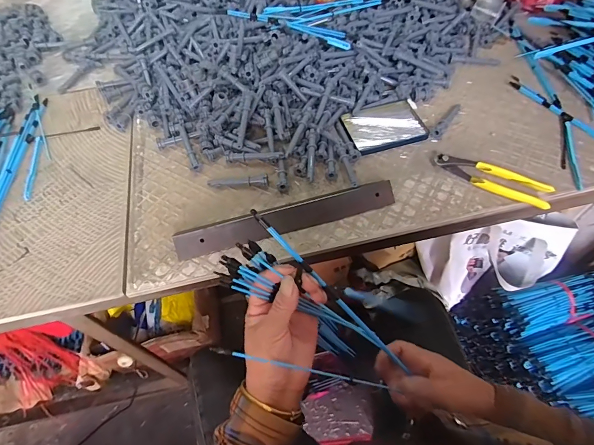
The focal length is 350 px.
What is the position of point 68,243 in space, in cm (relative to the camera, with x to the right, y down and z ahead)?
(-32.8, 3.0, 50.9)

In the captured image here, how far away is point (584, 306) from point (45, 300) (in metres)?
1.023

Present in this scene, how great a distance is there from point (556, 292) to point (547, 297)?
0.028m

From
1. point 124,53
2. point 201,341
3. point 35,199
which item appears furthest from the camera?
point 201,341

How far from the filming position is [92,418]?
1.088 m

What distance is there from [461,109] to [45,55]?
33.94 inches

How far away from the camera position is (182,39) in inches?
28.60

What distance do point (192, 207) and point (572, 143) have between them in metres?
0.601

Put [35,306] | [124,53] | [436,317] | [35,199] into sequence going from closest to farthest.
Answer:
[35,306] → [35,199] → [436,317] → [124,53]

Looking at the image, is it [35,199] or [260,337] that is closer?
[260,337]

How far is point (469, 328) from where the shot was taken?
0.918 metres

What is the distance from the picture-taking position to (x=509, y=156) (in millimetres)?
558

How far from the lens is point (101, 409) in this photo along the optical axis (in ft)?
3.632

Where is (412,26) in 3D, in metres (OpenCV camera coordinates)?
(0.230, -0.390, 0.701)

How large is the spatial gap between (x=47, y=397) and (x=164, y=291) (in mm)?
829

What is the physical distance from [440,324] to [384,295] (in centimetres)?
49.9

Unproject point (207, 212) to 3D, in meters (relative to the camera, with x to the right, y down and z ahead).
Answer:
(-0.134, -0.015, 0.529)

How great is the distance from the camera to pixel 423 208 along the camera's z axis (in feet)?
1.695

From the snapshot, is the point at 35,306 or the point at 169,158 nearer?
the point at 35,306

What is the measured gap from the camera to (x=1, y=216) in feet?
1.752

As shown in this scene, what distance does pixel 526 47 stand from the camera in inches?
27.92

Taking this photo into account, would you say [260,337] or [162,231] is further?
[162,231]

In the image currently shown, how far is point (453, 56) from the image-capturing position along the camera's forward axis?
0.703 meters
